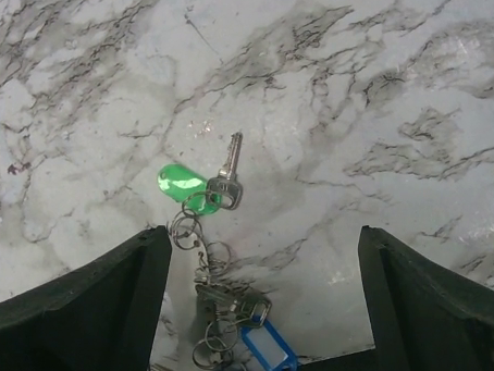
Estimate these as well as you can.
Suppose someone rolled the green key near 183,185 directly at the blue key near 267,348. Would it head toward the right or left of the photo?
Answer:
Right.
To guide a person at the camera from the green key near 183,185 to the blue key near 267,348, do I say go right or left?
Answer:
Right.
